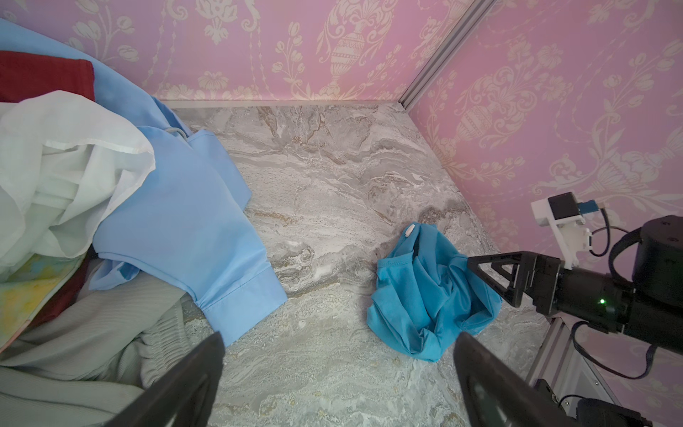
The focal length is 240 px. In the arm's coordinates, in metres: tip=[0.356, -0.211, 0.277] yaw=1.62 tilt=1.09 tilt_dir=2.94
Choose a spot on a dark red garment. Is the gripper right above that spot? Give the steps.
Dark red garment: pixel (58, 74)
Going straight down, the gripper lands at: (244, 366)
Offset right in the image ≈ -0.263 m
Offset up in the image ≈ 0.262 m
Image right, in the arm's axes = (cos(yaw), sin(yaw)) = (cos(1.62), sin(1.62)) = (-0.049, 0.999)
Image up, in the arm's axes = (-sin(yaw), cos(yaw)) = (-0.999, -0.049)
Move = offset right · image right + offset up · image up = -0.263 · (-0.049, 0.999) + 0.262 · (-0.999, -0.049) = (-0.249, -0.276) m
Target = tip + move = (0.356, -0.211) + (-0.249, -0.276) = (0.107, -0.487) m
Distance to move = √((-0.249)² + (-0.276)²) = 0.372 m
Lined up (within 0.02 m)? 0.372 ≥ 0.02, so no
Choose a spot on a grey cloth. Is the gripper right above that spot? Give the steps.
Grey cloth: pixel (117, 340)
Going straight down, the gripper lands at: (244, 366)
Offset right in the image ≈ -0.121 m
Offset up in the image ≈ 0.017 m
Image right, in the arm's axes = (cos(yaw), sin(yaw)) = (cos(1.62), sin(1.62)) = (-0.049, 0.999)
Image up, in the arm's axes = (-sin(yaw), cos(yaw)) = (-0.999, -0.049)
Move = offset right · image right + offset up · image up = -0.121 · (-0.049, 0.999) + 0.017 · (-0.999, -0.049) = (-0.011, -0.122) m
Target = tip + move = (0.356, -0.211) + (-0.011, -0.122) = (0.345, -0.333) m
Distance to move = √((-0.011)² + (-0.122)²) = 0.122 m
Lined up (within 0.02 m)? 0.122 ≥ 0.02, so no
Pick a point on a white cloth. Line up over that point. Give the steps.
White cloth: pixel (77, 157)
Going straight down, the gripper lands at: (244, 366)
Offset right in the image ≈ -0.199 m
Offset up in the image ≈ 0.160 m
Image right, in the arm's axes = (cos(yaw), sin(yaw)) = (cos(1.62), sin(1.62)) = (-0.049, 0.999)
Image up, in the arm's axes = (-sin(yaw), cos(yaw)) = (-0.999, -0.049)
Move = offset right · image right + offset up · image up = -0.199 · (-0.049, 0.999) + 0.160 · (-0.999, -0.049) = (-0.150, -0.207) m
Target = tip + move = (0.356, -0.211) + (-0.150, -0.207) = (0.206, -0.418) m
Distance to move = √((-0.150)² + (-0.207)²) = 0.256 m
Lined up already (within 0.02 m)? 0.256 ≥ 0.02, so no
